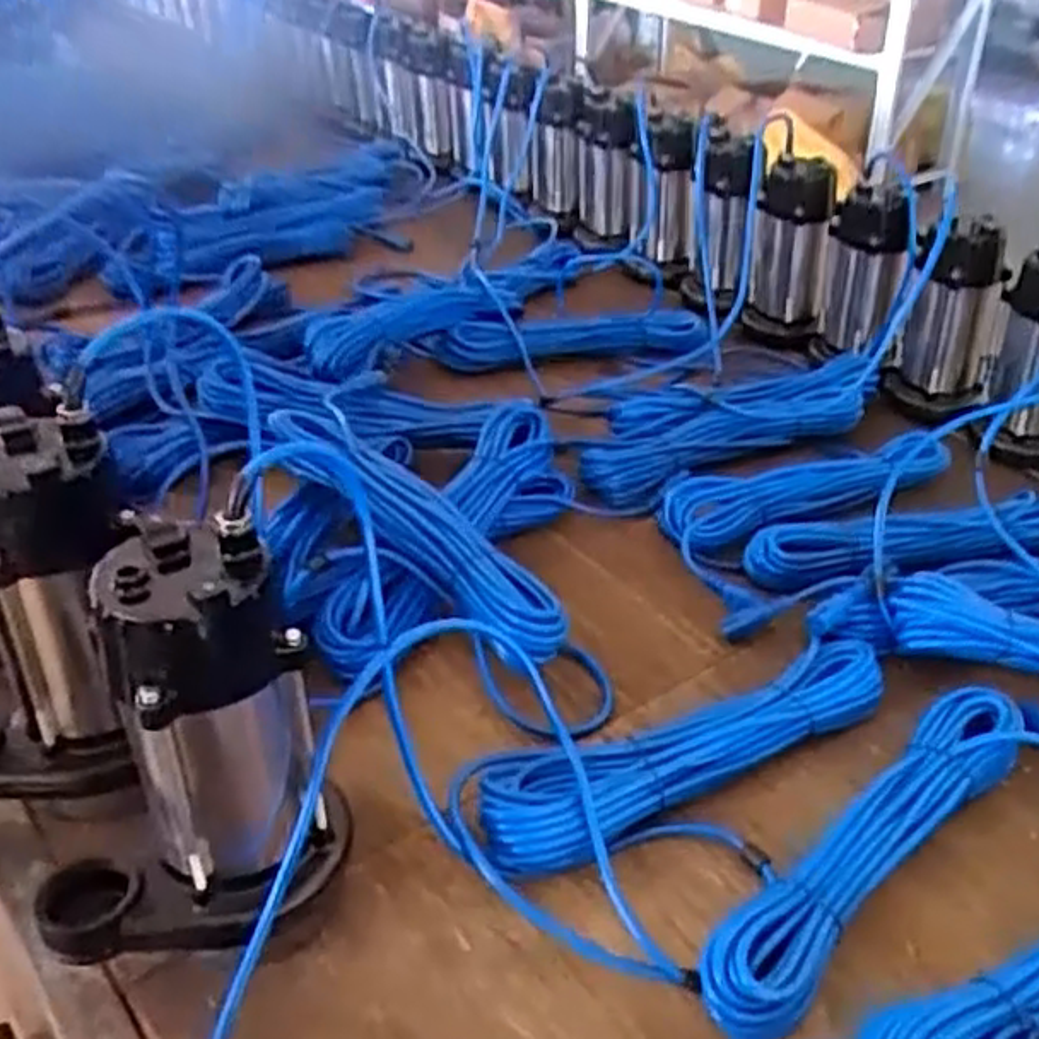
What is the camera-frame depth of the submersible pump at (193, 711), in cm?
57.9
